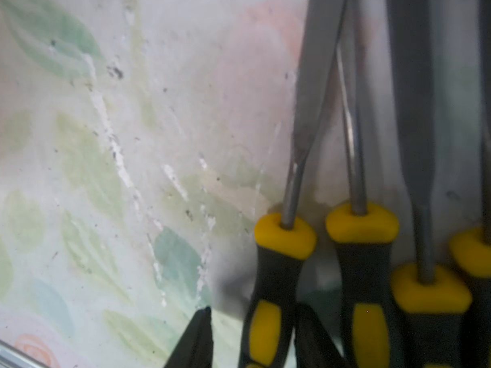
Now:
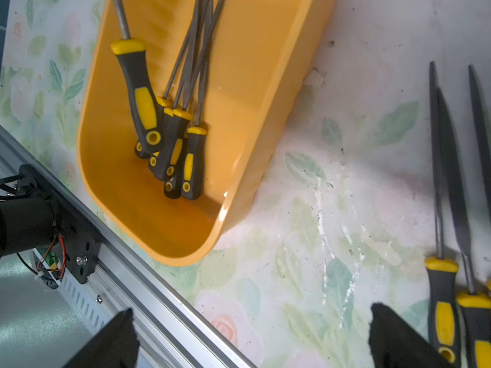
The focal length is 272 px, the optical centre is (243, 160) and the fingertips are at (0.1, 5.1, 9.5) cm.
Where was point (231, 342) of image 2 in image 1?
out of view
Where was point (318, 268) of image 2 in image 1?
[141, 250]
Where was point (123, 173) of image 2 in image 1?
out of view
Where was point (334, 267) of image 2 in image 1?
[166, 246]
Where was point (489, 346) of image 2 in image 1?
out of view
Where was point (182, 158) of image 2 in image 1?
out of view
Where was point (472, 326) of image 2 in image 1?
[421, 345]
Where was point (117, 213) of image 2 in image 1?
out of view
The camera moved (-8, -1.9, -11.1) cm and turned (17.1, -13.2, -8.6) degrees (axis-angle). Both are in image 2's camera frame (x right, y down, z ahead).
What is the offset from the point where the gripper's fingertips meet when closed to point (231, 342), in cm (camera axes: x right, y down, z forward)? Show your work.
In image 1: out of view, so can't triangulate
Depth ≈ 24.8 cm
Right of the camera ≈ -1.1 cm
Down from the camera ≈ 15.5 cm
Offset = (right, down, depth) - fingertips = (-1.1, 15.5, 24.8) - (0.1, 5.1, 9.5) = (-1.2, 10.4, 15.3) cm
Between the fingers? no
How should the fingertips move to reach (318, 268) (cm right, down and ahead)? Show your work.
In image 1: (141, 250)
Lens distortion: small
Corrected for the turn = (141, 250) rotated by (-17.1, 13.2, 8.6) degrees = (179, 329)
Parallax in x = 179 - 318 = -139 px
Pixels from centre = 179 - 243 = -64 px
Depth = (focal length × move right - pixels from centre × move ahead) / parallax = (272 × (-8) - (-64) × (-11.1)) / (-139) = (-2176 - 710.4) / (-139) = -2886.4 / (-139) = 20.8 cm
Right of the camera ≈ 5.8 cm
Down from the camera ≈ 7.7 cm
Offset = (right, down, depth) - fingertips = (5.8, 7.7, 20.8) - (0.1, 5.1, 9.5) = (5.7, 2.6, 11.3) cm
Between the fingers? no
